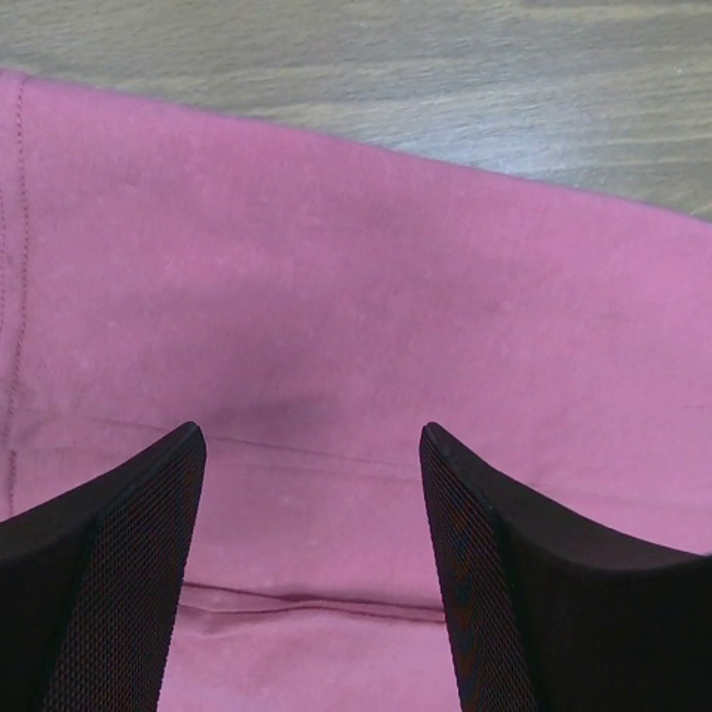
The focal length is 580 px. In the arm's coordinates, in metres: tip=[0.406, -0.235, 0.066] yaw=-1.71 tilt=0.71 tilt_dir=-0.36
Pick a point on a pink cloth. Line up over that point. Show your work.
Pink cloth: at (159, 266)
Going straight down, the gripper lands at: (288, 393)
Offset right in the image: about -0.039 m
Offset up in the image: about 0.043 m
Image right, in the arm's axes = (cos(yaw), sin(yaw)) = (cos(-1.71), sin(-1.71)) = (-0.139, -0.990)
Image up, in the arm's axes = (-sin(yaw), cos(yaw)) = (0.990, -0.139)
Move = offset right * image right + offset up * image up = -0.039 * (-0.139, -0.990) + 0.043 * (0.990, -0.139) = (0.048, 0.033) m
New position = tip + move = (0.406, -0.235) + (0.048, 0.033) = (0.454, -0.202) m
Distance to move = sqrt(0.048^2 + 0.033^2) = 0.058 m
Lined up before moving (within 0.02 m)? 0.058 >= 0.02, so no
